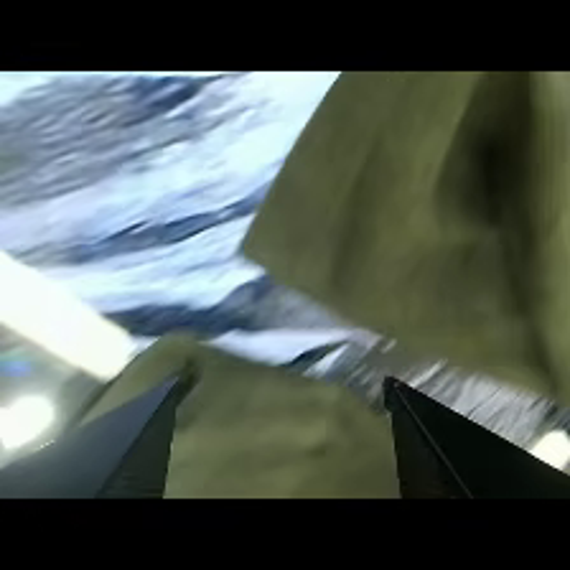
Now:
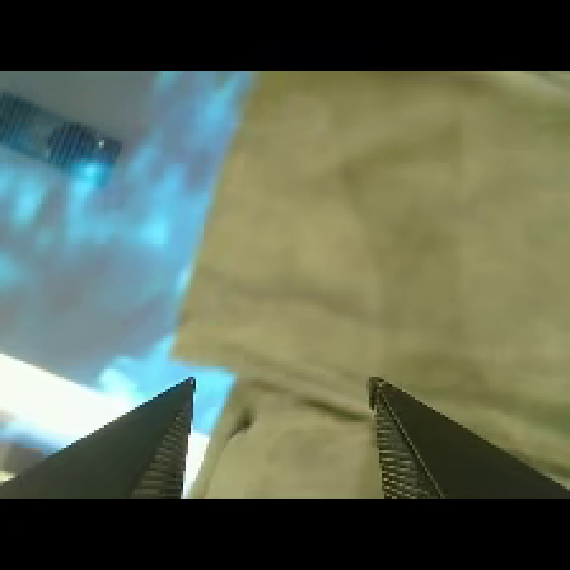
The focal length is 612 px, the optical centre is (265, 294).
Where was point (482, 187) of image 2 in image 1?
out of view
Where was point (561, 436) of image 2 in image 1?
out of view
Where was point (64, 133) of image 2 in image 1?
out of view
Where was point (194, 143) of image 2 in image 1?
out of view
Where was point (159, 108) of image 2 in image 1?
out of view
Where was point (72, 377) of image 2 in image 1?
out of view
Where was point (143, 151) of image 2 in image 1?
out of view
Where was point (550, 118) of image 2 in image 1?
out of view
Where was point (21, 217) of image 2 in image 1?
out of view
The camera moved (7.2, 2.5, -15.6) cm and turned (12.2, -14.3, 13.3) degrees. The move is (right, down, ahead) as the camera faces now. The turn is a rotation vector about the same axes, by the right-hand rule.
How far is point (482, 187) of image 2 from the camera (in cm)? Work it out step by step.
In image 1: out of view, so can't triangulate
Depth by eye ≈ 35.1 cm
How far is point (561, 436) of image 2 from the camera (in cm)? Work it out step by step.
In image 1: out of view, so can't triangulate
Depth by eye ≈ 36.4 cm
